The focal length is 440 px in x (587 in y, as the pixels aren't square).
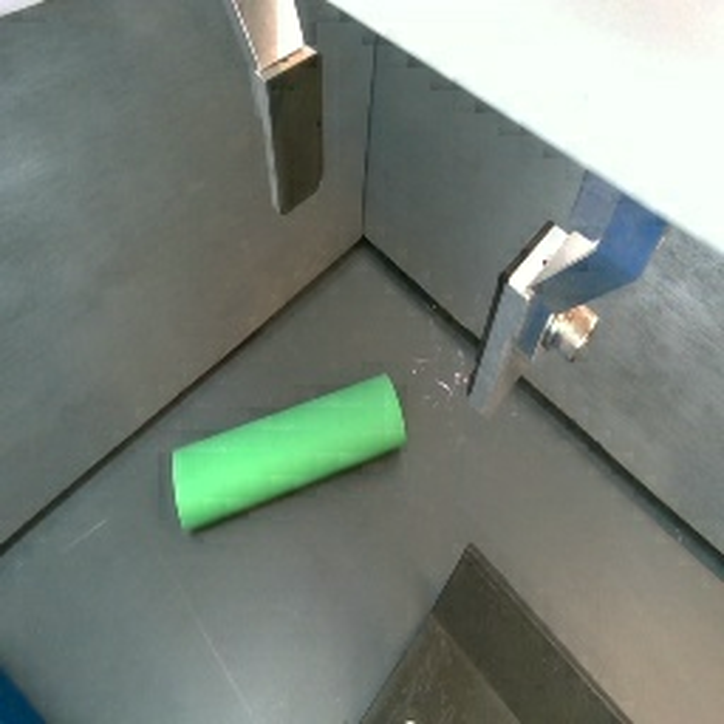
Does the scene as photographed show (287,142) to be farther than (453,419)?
No

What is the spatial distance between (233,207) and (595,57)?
318mm

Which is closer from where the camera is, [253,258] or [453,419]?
[453,419]

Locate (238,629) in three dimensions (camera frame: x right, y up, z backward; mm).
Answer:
(-68, -118, -262)

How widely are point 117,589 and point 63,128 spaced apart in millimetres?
225

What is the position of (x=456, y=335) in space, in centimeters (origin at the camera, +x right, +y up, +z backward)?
(8.6, 1.9, -36.8)

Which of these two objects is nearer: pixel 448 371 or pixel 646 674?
pixel 646 674

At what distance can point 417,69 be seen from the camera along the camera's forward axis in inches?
15.43

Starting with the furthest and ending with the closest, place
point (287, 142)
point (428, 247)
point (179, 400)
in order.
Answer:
point (428, 247) → point (179, 400) → point (287, 142)

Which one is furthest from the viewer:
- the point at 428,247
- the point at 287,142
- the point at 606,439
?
the point at 428,247

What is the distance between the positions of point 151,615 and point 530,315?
258 millimetres

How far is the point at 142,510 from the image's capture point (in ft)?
0.970

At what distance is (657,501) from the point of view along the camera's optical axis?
0.988 ft

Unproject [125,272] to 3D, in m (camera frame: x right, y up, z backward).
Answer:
(-0.160, 0.049, -0.309)

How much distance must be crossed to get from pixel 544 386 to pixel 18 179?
370 millimetres

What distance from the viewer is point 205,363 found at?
34.1 centimetres

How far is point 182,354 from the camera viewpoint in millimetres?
332

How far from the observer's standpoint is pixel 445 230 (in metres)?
0.373

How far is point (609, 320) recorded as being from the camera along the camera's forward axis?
310mm

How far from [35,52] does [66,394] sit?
0.538ft

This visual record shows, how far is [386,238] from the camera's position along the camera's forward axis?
0.401 meters

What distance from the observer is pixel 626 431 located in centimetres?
30.2

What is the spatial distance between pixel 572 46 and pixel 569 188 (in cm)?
29.9
